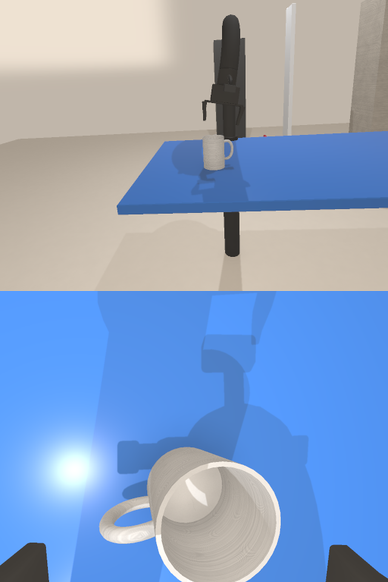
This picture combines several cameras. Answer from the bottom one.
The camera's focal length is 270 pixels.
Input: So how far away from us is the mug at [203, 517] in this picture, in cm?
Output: ~27.1 cm
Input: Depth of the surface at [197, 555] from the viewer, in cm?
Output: ~19.9 cm
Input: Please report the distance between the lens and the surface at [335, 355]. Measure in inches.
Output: ~11.8 in
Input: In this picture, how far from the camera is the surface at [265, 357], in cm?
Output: ~28.3 cm
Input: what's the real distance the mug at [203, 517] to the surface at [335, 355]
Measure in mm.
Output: ~225 mm
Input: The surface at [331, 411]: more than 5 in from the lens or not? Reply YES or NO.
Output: YES
